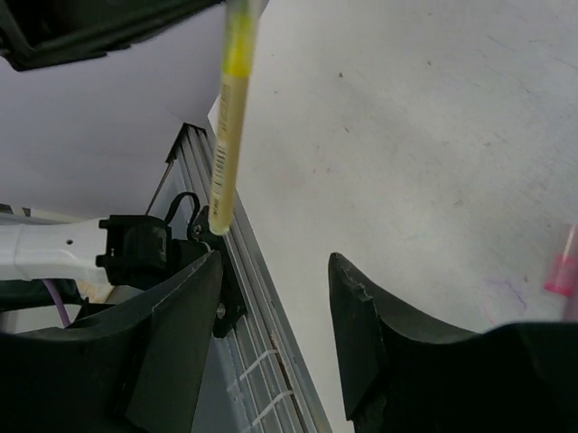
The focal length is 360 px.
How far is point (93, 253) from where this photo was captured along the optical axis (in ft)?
1.268

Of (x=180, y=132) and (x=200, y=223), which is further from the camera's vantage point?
(x=180, y=132)

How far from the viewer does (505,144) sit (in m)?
0.236

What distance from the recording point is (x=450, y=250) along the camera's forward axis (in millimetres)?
252

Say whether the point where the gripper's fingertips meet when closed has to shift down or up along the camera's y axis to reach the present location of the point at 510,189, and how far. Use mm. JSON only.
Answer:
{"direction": "up", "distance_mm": 37}

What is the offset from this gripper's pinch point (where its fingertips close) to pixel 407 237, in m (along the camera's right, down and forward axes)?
(0.100, -0.004, 0.131)

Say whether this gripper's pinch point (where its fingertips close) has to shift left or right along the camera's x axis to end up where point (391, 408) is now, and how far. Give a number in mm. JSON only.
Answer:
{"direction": "right", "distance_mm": 26}

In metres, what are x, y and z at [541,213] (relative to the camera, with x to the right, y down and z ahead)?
(0.153, -0.005, 0.213)

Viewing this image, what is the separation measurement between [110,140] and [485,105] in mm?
620

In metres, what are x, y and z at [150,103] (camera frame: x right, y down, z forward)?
(-0.250, -0.213, 0.631)

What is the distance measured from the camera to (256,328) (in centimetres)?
41.8

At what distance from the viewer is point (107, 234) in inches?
15.85

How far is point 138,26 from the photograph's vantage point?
122 millimetres

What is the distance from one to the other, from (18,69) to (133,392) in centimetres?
13.3

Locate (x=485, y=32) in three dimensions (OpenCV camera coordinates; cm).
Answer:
(14.6, -14.1, 26.1)

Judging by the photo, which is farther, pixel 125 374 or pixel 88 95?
pixel 88 95

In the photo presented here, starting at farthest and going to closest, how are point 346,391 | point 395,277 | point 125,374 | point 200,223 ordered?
point 200,223, point 395,277, point 346,391, point 125,374

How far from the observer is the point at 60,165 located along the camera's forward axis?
0.645m

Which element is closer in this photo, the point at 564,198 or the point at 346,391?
the point at 346,391

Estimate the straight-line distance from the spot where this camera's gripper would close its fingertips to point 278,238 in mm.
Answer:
260

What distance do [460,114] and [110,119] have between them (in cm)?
58.2

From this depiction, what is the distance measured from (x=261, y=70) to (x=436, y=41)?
283 mm

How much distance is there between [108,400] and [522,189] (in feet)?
0.812

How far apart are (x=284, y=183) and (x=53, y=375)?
377mm

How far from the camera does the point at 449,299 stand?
0.246 metres

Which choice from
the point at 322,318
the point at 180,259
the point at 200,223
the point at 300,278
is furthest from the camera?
the point at 200,223

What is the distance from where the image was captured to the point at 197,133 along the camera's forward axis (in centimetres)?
68.9
